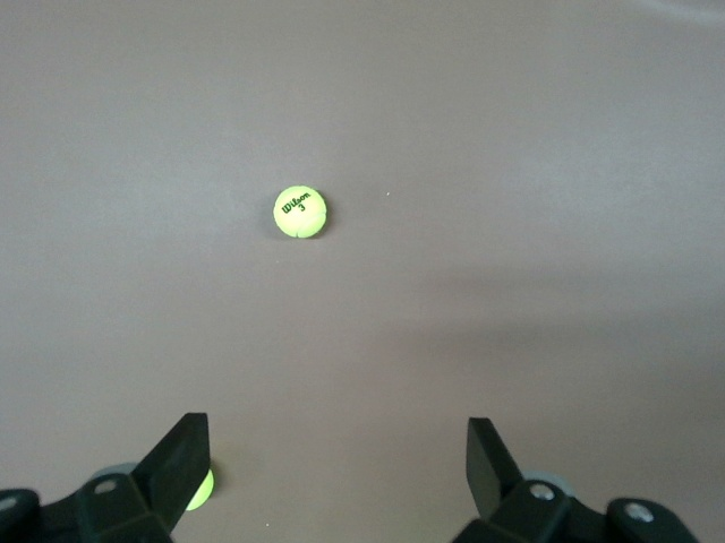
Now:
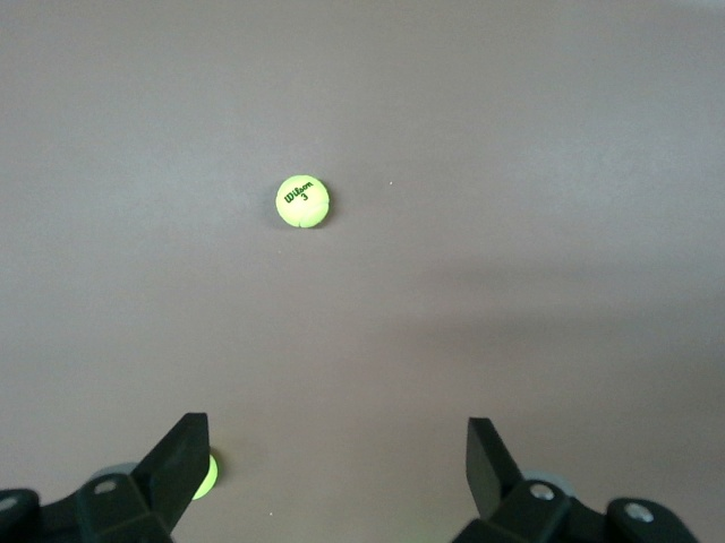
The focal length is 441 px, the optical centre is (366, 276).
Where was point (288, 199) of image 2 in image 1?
[285, 210]
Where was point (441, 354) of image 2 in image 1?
[438, 364]
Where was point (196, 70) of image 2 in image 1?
[195, 82]
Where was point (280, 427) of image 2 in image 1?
[277, 436]
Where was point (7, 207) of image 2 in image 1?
[6, 217]
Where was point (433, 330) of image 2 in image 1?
[430, 340]
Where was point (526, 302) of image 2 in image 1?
[522, 312]
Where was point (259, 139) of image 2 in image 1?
[258, 150]
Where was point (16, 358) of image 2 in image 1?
[12, 367]
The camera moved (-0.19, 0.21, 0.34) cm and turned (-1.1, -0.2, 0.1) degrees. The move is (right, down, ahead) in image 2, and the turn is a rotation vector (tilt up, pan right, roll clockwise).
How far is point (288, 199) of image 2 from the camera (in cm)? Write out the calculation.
Same point in image 1: (285, 210)
Lens distortion: small
Without the rotation = (285, 210) rotated by (1.1, 0.2, -0.1) degrees = (286, 202)
Shift in y = 202 - 199 = 3 px, too small to triangulate
Estimated depth: about 55.6 cm
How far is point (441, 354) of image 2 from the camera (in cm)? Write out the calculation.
Same point in image 1: (438, 364)
Lens distortion: small
Without the rotation = (438, 364) rotated by (1.1, 0.2, -0.1) degrees = (439, 355)
Shift in x = 439 - 441 = -2 px, too small to triangulate
Estimated depth: about 64.2 cm
